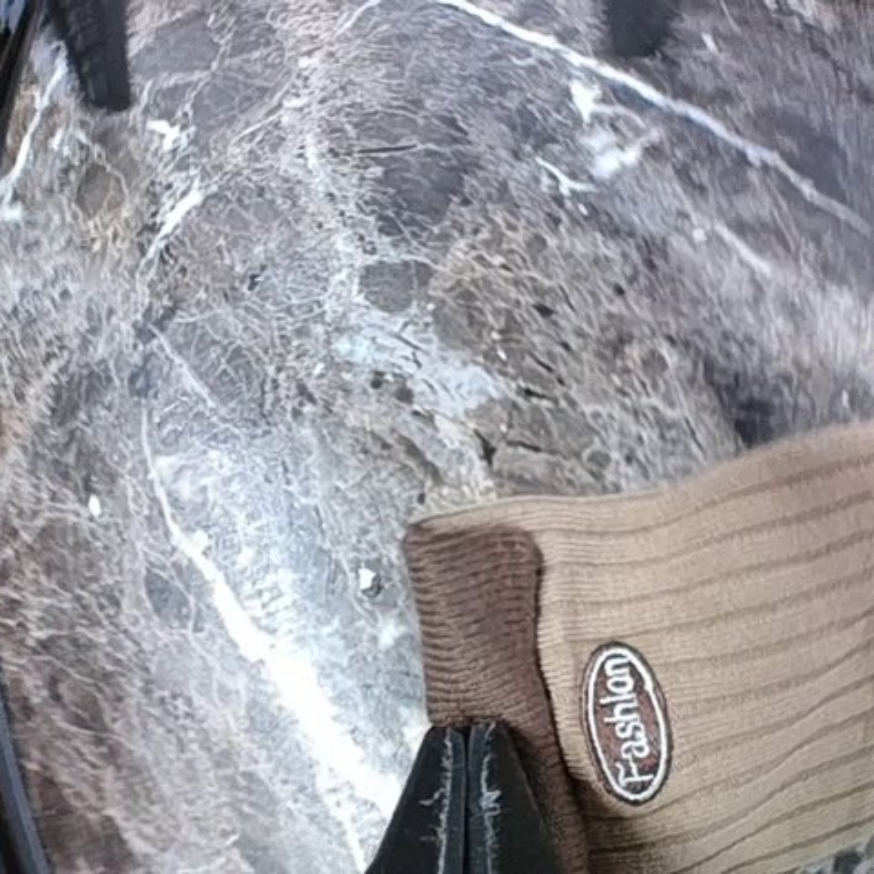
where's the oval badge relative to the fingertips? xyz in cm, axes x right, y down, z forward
(2.7, -0.6, 0.3)
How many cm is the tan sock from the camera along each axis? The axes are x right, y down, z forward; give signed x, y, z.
(4.9, 3.9, 9.5)
